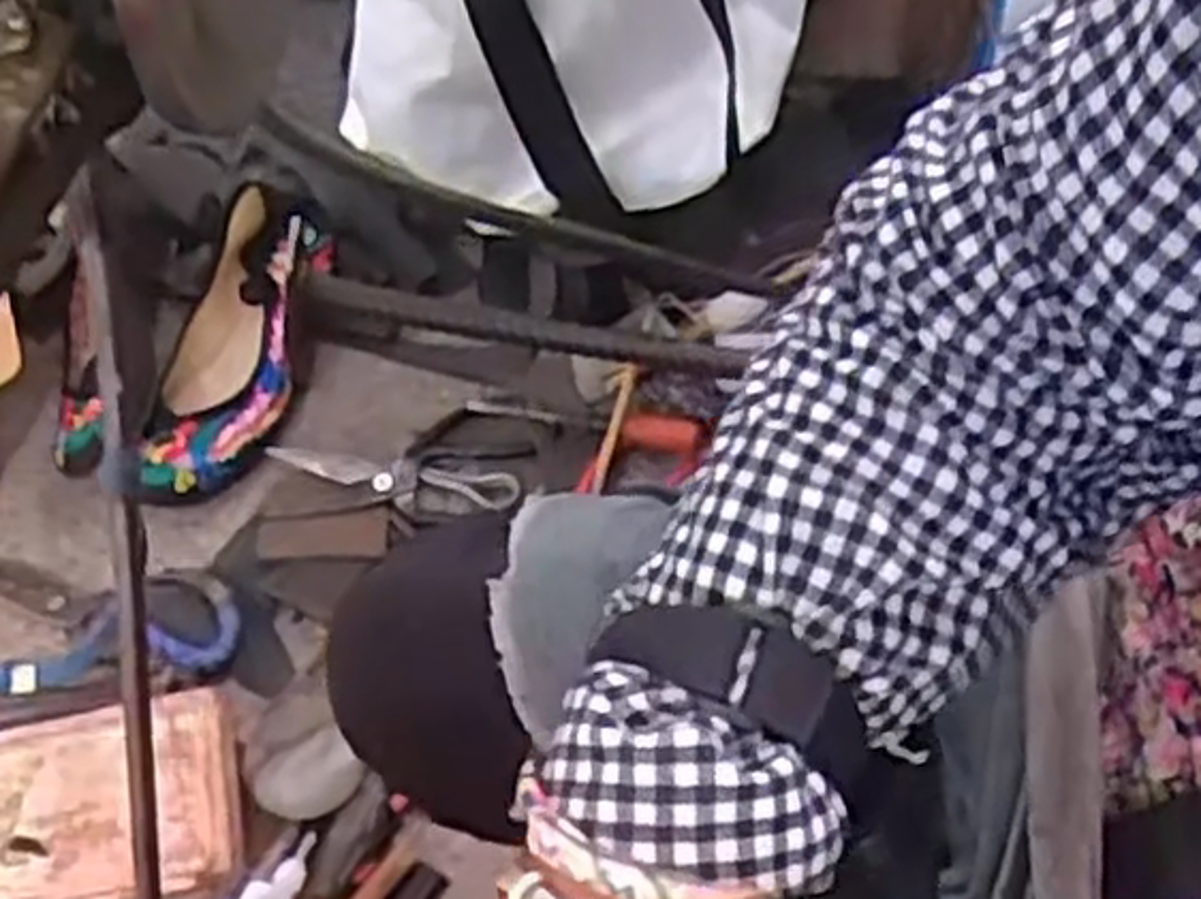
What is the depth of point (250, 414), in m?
0.842
